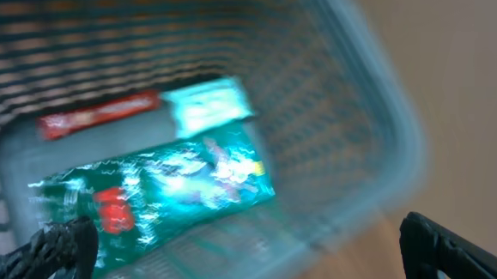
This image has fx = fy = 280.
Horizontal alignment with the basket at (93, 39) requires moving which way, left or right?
I'm going with left.
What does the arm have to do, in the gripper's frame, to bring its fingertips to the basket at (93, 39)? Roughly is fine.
It's 0.18 m left, 0.03 m up and 0.24 m forward in the gripper's frame.
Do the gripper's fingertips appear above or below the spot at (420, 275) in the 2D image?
The gripper's fingertips appear above the spot at (420, 275) in the 2D image.
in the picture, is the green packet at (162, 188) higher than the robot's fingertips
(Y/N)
Y.
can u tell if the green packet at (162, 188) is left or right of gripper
Looks like left.
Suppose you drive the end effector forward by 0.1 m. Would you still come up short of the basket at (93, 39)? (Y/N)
Y.
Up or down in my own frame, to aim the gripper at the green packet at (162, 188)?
Move down.
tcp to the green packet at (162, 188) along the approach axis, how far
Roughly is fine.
Still 0.24 m.
